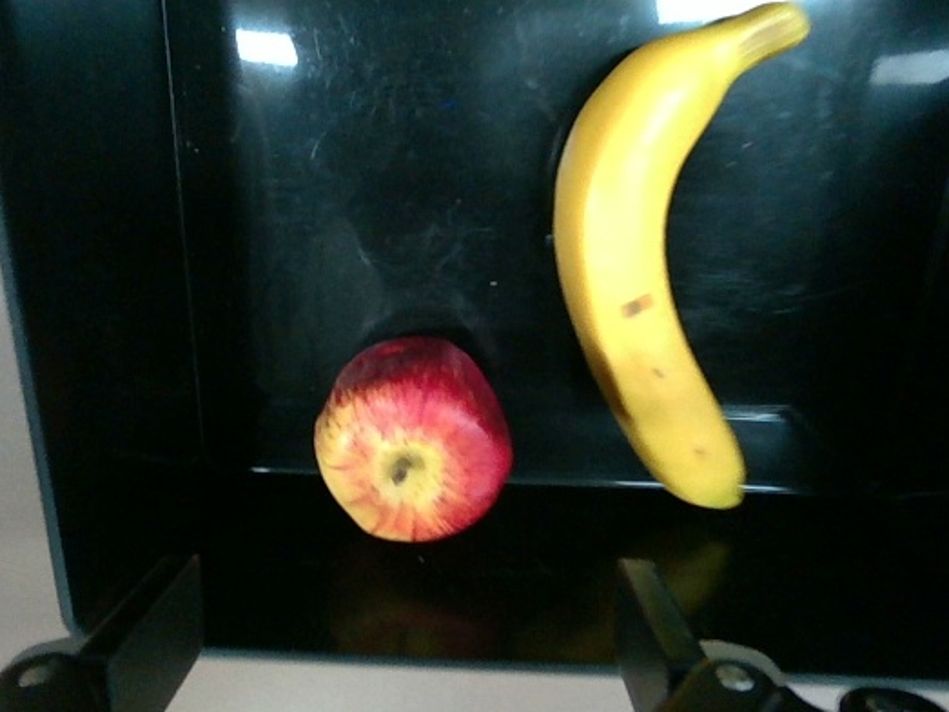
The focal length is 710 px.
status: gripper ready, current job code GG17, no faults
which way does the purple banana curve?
there's no purple banana, it's yellow
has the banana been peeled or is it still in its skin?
it's still in its skin.
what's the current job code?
GG17
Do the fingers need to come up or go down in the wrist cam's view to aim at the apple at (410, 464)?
Up.
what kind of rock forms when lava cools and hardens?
igneous rock
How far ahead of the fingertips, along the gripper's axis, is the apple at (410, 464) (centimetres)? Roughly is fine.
8 centimeters.
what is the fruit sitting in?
it's sitting in a shiny black tray.
